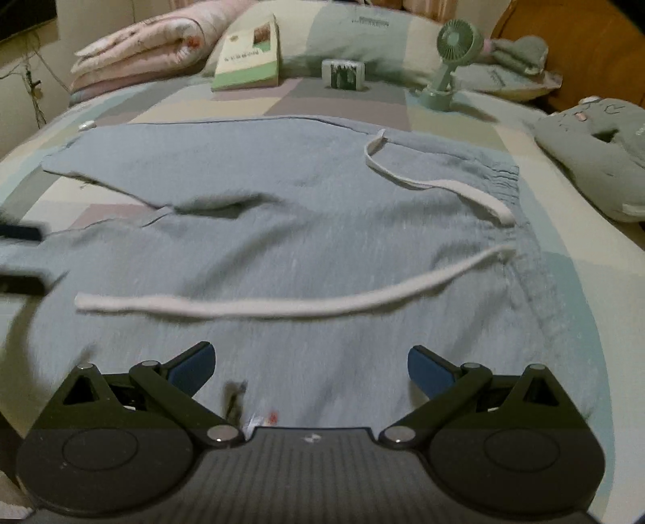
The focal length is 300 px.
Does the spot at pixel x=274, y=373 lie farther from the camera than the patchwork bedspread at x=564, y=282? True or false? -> false
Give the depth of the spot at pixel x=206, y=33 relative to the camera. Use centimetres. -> It's about 67.8 cm away.
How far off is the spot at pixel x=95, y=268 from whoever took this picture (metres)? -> Approximately 0.232 m.
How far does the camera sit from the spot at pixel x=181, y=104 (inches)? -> 21.5 in from the camera.
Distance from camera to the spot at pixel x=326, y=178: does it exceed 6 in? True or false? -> true
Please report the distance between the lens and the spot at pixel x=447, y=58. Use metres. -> 0.414 m from the camera.
